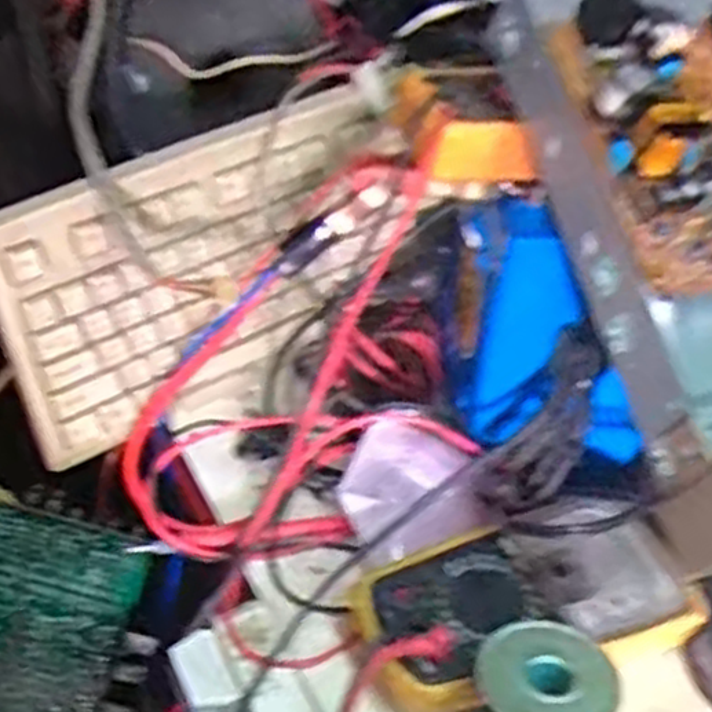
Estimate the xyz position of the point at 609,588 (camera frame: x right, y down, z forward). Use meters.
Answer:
(0.124, 0.114, 0.482)

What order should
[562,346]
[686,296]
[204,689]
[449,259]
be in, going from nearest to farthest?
[686,296]
[204,689]
[562,346]
[449,259]

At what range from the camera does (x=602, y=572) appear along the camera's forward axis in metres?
0.49

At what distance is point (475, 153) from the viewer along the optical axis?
48.4 cm

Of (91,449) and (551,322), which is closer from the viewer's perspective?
(551,322)

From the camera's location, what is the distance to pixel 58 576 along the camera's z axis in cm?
65.2

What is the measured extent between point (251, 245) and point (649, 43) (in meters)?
0.24

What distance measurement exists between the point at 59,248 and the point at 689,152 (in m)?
0.31

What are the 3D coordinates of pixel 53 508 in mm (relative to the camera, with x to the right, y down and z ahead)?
(-197, 100, 641)

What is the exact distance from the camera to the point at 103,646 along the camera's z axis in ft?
2.21

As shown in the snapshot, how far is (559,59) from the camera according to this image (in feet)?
1.55

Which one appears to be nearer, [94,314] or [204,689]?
[204,689]

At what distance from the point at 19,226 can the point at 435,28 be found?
0.28 metres

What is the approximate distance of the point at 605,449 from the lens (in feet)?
1.83

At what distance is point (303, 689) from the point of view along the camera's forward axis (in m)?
0.47

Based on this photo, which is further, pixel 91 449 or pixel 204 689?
pixel 91 449

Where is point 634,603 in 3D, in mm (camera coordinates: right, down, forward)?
(135, 121, 477)

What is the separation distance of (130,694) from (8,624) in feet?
0.32

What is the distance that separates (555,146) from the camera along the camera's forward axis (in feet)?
1.47

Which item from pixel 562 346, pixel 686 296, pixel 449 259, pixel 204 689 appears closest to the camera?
pixel 686 296

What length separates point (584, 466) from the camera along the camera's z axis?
1.835 feet

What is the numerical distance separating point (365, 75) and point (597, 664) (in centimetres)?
36.3

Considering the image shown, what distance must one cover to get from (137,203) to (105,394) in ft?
0.36
